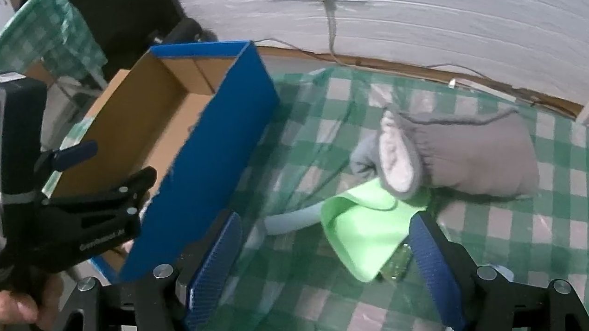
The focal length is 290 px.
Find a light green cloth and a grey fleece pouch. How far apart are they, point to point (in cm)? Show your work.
Light green cloth: at (365, 223), depth ≈ 27.5 cm
Grey fleece pouch: at (468, 154), depth ≈ 24.0 cm
Gap in the image plane ≈ 11.5 cm
Depth gap = 27.5 − 24.0 = 3.5 cm
Distance = √(gap in the image plane² + depth gap²) = √(11.5² + 3.5²) = 12.0 cm
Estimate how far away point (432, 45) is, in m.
0.79
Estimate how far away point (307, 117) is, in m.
0.37
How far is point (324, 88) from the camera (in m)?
0.39
